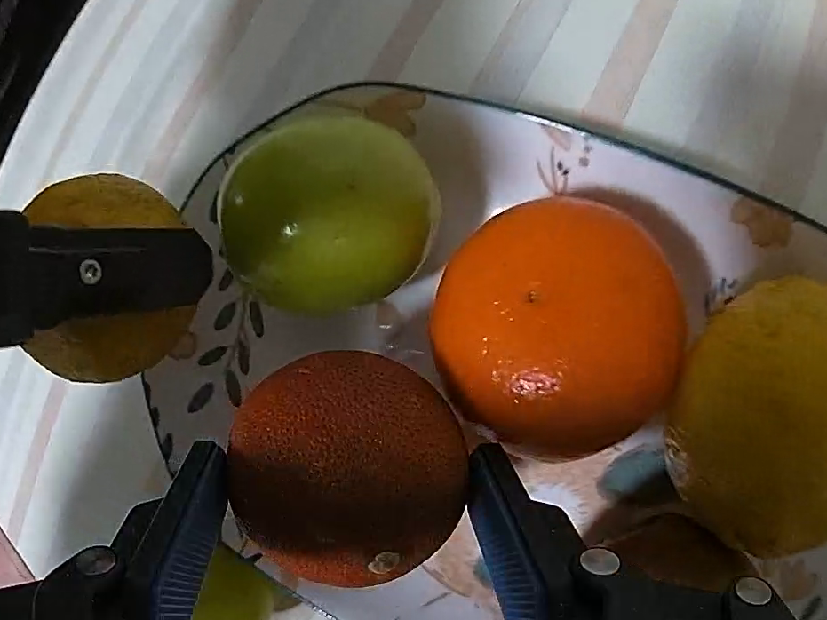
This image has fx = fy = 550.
Question: If the brown fruit at (346, 454) were pushed toward the right edge of the photo, would it get horizontally farther from the yellow lemon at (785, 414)?
Answer: No.

Question: Trading the positions of the green apple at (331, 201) and the yellow lemon, which of them, the green apple or the yellow lemon, moves to the left?
Answer: The yellow lemon.

Question: Of the statements the green apple is nearer or the yellow lemon is nearer, regarding closeness to the lens, which one is an error?
Answer: The green apple is nearer.

